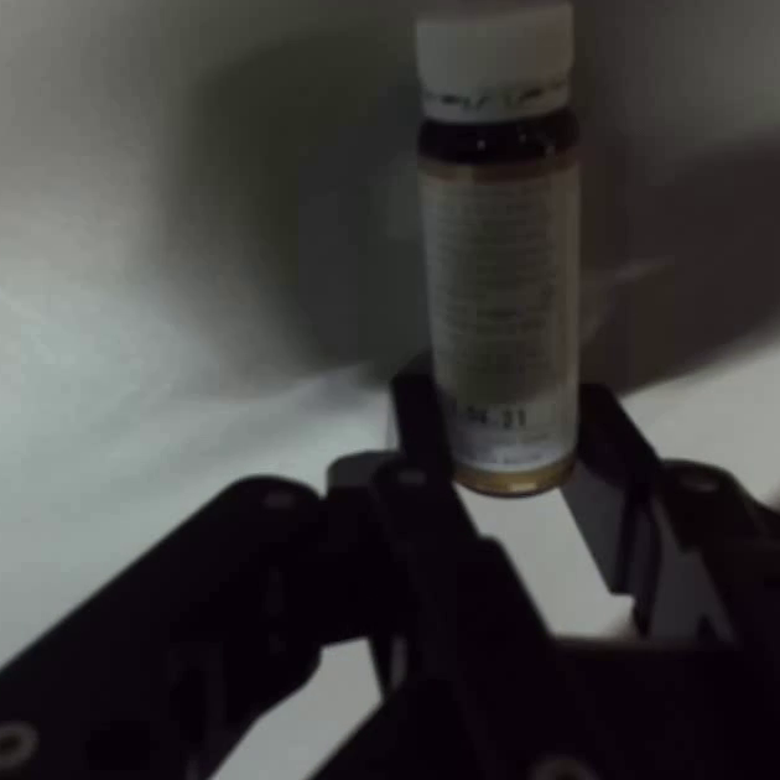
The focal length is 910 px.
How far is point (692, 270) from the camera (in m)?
0.162
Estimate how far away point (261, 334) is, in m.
0.161
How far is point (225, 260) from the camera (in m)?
0.154
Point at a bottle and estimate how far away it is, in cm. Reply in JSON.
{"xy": [498, 285], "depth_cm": 13.5}
